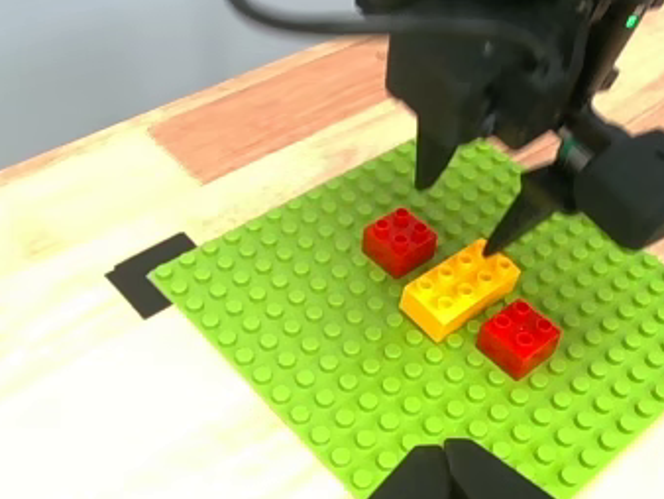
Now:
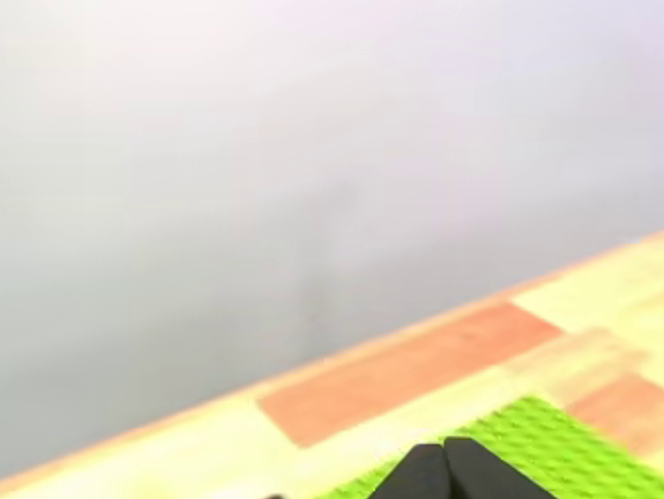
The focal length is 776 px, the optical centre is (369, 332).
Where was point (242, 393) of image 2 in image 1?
[133, 123]
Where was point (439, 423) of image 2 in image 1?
[355, 154]
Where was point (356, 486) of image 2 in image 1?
[265, 223]
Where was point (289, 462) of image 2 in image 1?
[191, 199]
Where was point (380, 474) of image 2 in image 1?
[291, 210]
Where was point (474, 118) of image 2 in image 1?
out of view
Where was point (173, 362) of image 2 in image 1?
[54, 85]
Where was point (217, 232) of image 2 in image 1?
out of view
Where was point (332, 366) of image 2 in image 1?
[234, 89]
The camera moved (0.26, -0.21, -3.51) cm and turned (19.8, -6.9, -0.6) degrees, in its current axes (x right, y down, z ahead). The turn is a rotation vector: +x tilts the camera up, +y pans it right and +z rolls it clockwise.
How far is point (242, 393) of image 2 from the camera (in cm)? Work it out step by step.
In image 1: (133, 123)
Lens distortion: small
Corrected for the turn = (133, 123) rotated by (-19.8, 6.9, 0.6) degrees = (239, 397)
Shift in y = 397 - 393 = 4 px, too small to triangulate
Estimated depth: about 61.0 cm
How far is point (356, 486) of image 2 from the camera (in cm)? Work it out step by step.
In image 1: (265, 223)
Lens distortion: small
Corrected for the turn = (265, 223) rotated by (-19.8, 6.9, 0.6) degrees = (359, 494)
Shift in y = 494 - 486 = 8 px, too small to triangulate
Estimated depth: about 51.5 cm
